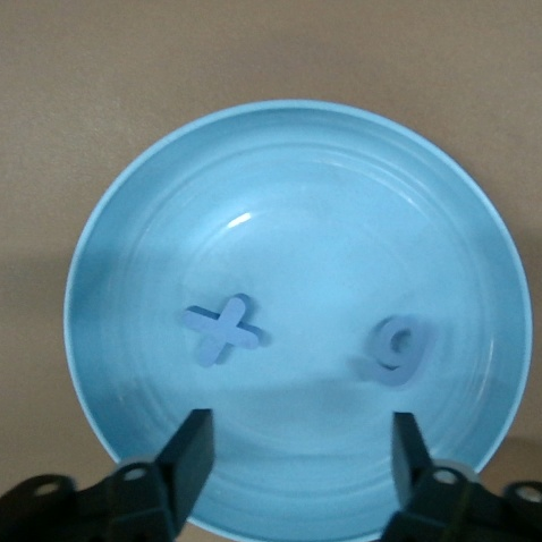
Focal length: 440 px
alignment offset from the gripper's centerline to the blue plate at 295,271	0.006 m left, 0.061 m up
